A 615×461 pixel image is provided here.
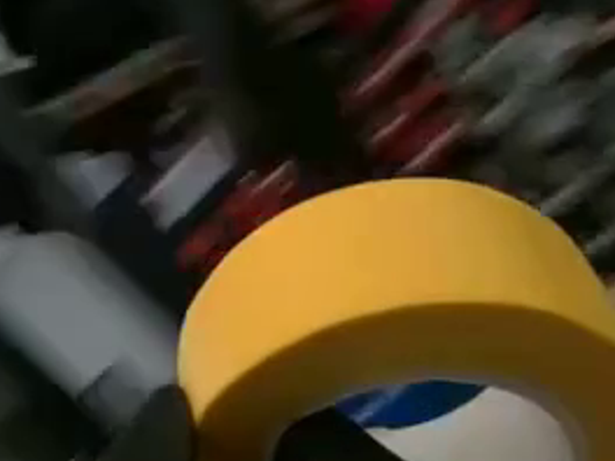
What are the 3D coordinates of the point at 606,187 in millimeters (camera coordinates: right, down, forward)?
(809, -112, 2321)

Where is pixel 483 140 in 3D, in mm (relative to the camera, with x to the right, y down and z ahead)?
(481, -250, 2320)

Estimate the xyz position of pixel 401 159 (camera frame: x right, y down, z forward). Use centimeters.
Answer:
(26.2, -20.5, 235.8)

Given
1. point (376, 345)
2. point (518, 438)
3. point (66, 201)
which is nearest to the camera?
point (376, 345)

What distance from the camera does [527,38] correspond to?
2267mm

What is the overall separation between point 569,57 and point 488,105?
233mm

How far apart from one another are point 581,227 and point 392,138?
0.581 meters

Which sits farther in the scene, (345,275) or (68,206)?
(68,206)

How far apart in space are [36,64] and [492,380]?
8.10 inches

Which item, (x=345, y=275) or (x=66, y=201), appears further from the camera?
(x=66, y=201)

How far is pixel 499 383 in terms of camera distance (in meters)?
0.094

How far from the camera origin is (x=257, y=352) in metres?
0.088

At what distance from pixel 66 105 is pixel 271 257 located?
179 millimetres

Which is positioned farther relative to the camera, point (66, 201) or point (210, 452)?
point (66, 201)

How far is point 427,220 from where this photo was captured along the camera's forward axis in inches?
3.79

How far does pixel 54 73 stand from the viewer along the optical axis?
251mm

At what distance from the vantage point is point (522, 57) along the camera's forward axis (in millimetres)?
2265

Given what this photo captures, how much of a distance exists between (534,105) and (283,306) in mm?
2295

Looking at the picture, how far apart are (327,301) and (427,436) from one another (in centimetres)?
5.6

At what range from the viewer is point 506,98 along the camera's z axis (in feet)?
7.445

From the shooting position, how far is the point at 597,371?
0.095 m

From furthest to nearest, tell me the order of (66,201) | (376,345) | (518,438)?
(66,201) > (518,438) > (376,345)

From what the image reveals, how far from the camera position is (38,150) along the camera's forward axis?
0.233 m
